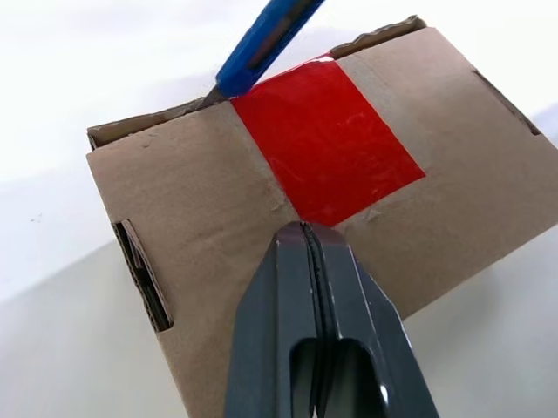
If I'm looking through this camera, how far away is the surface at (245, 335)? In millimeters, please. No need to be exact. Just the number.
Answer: 62
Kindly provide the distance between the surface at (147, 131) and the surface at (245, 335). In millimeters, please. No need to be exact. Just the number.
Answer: 85
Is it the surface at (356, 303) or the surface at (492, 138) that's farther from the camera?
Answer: surface at (492, 138)
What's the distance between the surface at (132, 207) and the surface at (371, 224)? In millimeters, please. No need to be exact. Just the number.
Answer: 75
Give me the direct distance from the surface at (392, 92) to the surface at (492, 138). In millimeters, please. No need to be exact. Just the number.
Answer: 41
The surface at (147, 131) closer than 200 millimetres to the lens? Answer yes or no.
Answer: Yes
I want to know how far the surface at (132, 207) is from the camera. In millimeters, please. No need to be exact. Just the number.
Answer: 106
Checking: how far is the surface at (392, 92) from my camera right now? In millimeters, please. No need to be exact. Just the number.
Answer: 134
